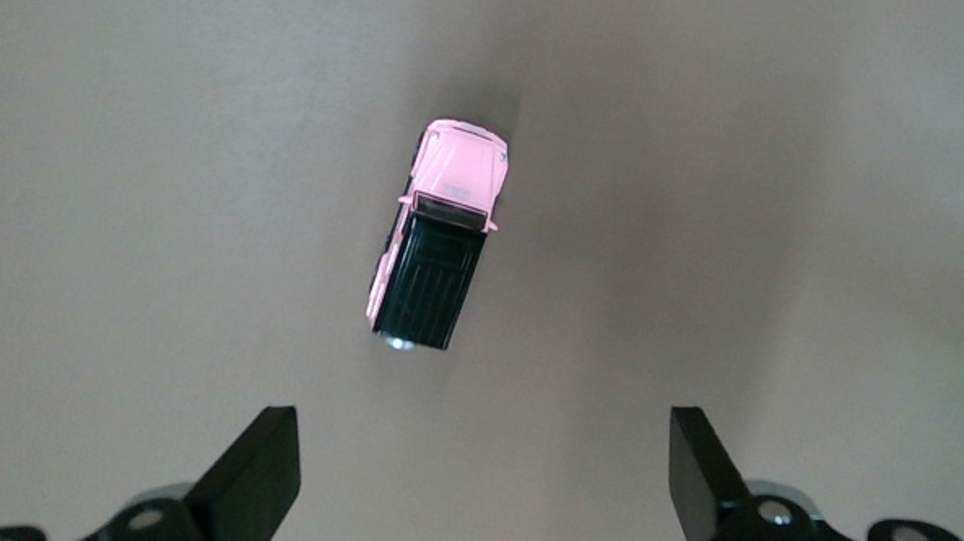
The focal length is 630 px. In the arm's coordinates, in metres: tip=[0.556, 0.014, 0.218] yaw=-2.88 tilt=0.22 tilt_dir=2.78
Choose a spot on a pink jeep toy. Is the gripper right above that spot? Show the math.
Pink jeep toy: at (438, 254)
Where the gripper would land: (446, 224)
Error right in the picture ~ -0.004 m
Error up in the picture ~ -0.016 m
Picture right, in the arm's axes = (cos(yaw), sin(yaw)) = (cos(-2.88), sin(-2.88)) = (-0.966, -0.259)
Picture up, in the arm's axes = (-sin(yaw), cos(yaw)) = (0.259, -0.966)
Move = error right * picture right + error up * picture up = -0.004 * (-0.966, -0.259) + (-0.016) * (0.259, -0.966) = (0.000, 0.016) m
Goal = tip + move = (0.556, 0.014) + (0.000, 0.016) = (0.556, 0.030) m
Length of the move = sqrt(0.000**2 + 0.016**2) = 0.016 m
Lined up (within 0.02 m)? 0.016 < 0.02, so yes
